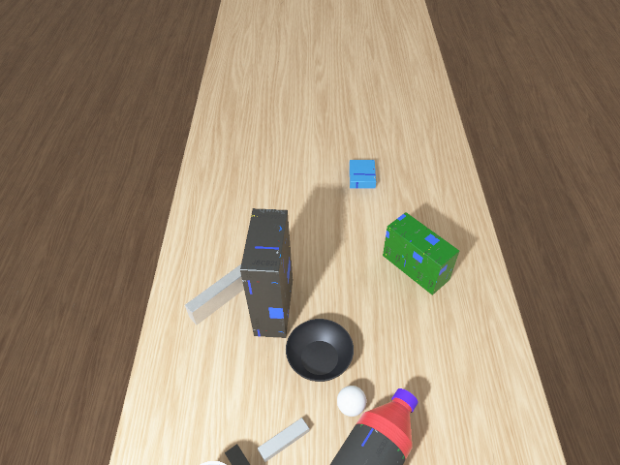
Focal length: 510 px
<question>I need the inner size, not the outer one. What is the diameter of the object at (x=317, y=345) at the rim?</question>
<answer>9 centimeters</answer>
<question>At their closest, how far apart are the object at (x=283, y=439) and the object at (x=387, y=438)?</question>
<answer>5 centimeters</answer>
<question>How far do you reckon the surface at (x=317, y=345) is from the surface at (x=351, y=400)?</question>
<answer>11 centimeters</answer>
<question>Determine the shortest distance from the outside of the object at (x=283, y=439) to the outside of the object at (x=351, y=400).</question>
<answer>5 centimeters</answer>
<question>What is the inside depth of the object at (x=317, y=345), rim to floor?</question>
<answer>3 centimeters</answer>
